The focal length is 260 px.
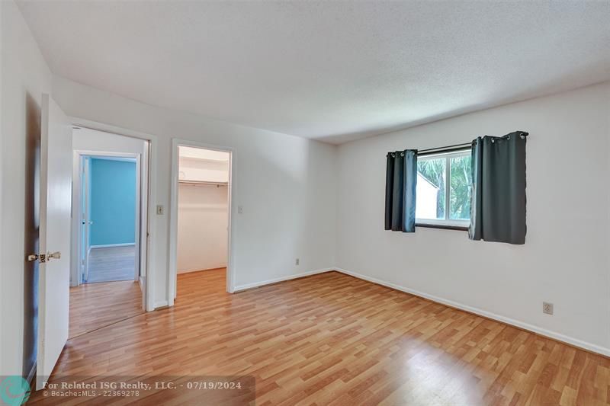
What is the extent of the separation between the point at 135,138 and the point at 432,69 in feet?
10.2

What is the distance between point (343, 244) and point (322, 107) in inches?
107

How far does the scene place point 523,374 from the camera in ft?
6.56

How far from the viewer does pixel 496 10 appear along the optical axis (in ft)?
4.82

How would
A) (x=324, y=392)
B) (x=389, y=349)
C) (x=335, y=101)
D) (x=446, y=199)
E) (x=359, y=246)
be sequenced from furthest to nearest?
(x=359, y=246) → (x=446, y=199) → (x=335, y=101) → (x=389, y=349) → (x=324, y=392)

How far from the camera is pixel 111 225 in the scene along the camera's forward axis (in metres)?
7.41

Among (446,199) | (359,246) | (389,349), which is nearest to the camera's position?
(389,349)

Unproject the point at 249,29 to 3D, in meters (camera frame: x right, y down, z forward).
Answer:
(-0.36, -1.12, 1.68)

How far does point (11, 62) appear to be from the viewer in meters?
1.46

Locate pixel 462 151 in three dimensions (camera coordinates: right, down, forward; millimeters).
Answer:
(2000, -649, 3299)

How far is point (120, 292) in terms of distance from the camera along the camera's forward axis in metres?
3.68

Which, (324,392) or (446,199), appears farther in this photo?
(446,199)

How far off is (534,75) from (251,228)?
11.7ft

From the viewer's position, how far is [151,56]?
6.64 feet

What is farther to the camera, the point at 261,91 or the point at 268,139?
the point at 268,139

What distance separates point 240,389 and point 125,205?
754cm

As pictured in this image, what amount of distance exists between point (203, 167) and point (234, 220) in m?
1.79

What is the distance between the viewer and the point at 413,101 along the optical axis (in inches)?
111

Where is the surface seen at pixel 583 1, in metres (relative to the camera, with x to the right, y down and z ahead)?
(1.51, -1.09, 1.41)

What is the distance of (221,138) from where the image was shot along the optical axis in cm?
362

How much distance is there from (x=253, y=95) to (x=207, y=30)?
1052mm

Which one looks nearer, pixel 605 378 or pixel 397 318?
pixel 605 378

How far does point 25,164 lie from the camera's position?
173 centimetres
